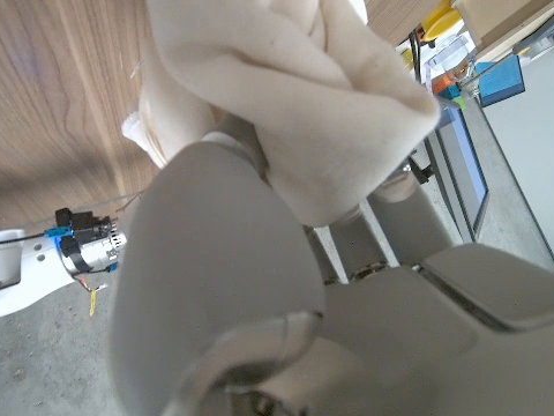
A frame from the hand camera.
farthest of point (98, 224) and point (540, 87) ... point (540, 87)
point (489, 53) camera depth (cm) ... 47.9
depth of point (64, 255) (cm) ... 28.1
point (106, 253) camera distance (cm) ... 30.8
distant one of point (129, 156), point (16, 156) ... point (129, 156)
d(point (129, 156), point (540, 87)) (cm) ... 227.3
